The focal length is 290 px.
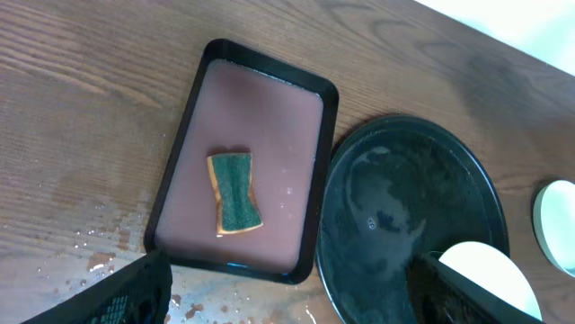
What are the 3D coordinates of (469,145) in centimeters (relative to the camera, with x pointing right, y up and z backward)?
(32.9, 3.1, -53.2)

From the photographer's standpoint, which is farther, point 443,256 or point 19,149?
point 443,256

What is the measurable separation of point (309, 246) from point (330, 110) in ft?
0.629

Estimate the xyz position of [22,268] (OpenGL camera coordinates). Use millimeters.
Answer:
(-256, -102, -276)

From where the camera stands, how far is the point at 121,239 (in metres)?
0.310

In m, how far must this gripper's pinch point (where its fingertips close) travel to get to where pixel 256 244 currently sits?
0.271

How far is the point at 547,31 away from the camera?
1.999 feet

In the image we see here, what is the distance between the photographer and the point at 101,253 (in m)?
0.301

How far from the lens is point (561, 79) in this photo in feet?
2.285

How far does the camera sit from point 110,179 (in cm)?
31.9

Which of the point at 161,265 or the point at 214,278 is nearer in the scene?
the point at 161,265

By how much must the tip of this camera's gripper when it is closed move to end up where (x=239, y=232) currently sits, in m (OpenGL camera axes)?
(-0.060, -0.051, -0.256)

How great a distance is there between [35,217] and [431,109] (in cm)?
57.6

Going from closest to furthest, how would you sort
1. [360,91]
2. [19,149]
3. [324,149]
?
[19,149]
[324,149]
[360,91]

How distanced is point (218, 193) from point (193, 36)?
0.216 m

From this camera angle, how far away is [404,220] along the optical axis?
17.45 inches

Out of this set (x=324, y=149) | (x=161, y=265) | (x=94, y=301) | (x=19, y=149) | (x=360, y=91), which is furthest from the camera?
(x=360, y=91)

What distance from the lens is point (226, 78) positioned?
38.6 cm

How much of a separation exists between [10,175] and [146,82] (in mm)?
165

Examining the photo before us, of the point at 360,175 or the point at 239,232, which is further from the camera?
the point at 360,175

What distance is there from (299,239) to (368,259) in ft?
0.358

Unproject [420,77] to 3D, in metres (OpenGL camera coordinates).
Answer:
(0.235, 0.152, -0.526)

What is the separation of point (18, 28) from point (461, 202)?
0.650 meters

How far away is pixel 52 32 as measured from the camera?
0.329 m

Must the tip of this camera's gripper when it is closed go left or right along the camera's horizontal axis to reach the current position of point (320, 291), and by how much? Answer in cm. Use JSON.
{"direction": "right", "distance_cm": 4.0}

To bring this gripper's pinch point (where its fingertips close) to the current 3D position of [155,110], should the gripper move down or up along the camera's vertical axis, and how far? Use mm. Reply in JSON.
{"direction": "up", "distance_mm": 96}

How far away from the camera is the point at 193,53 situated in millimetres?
383
